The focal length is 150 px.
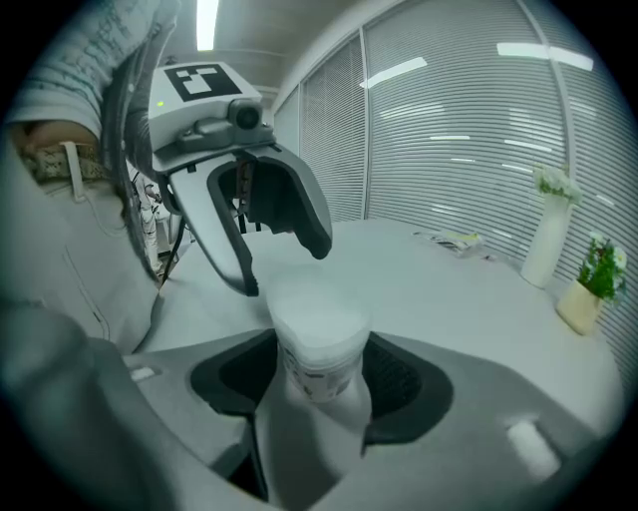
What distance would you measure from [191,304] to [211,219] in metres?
0.19

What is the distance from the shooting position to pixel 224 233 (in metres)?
0.07

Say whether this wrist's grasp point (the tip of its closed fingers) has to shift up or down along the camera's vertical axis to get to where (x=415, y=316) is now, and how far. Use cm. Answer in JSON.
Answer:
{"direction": "down", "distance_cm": 2.4}

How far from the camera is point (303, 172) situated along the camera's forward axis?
11.6 cm

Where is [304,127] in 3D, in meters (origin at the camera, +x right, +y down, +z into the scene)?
(-0.197, -1.523, 1.455)

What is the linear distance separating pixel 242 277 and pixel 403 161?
3.373ft

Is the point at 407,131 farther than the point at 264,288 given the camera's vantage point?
Yes

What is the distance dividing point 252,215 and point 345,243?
315mm

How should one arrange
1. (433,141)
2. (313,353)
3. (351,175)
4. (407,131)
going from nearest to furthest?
(313,353), (433,141), (407,131), (351,175)

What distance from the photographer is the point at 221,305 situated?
18.1 centimetres

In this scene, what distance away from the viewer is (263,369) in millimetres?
70

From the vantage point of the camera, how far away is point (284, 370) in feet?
0.36

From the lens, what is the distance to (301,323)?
0.06 meters

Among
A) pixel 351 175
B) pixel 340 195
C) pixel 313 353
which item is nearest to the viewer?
pixel 313 353

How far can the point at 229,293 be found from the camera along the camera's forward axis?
20.7 centimetres

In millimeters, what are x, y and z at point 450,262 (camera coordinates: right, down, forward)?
(321, 18, 307)

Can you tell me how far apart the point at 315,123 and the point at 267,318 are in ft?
6.05

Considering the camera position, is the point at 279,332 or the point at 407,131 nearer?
the point at 279,332

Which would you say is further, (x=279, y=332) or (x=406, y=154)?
(x=406, y=154)

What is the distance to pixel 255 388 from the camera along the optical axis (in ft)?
0.20

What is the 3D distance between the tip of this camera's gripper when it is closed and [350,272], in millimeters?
177

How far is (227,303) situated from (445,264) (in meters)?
0.44

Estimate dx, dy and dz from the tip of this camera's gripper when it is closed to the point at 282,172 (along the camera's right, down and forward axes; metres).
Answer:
(-0.025, -0.122, 0.006)

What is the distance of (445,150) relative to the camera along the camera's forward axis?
1.733 ft

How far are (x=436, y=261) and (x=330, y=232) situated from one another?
33.9 cm

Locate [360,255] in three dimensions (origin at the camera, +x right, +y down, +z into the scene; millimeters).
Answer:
(93, -2, 350)

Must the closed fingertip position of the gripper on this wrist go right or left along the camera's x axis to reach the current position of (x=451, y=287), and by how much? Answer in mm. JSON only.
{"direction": "right", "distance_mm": 237}
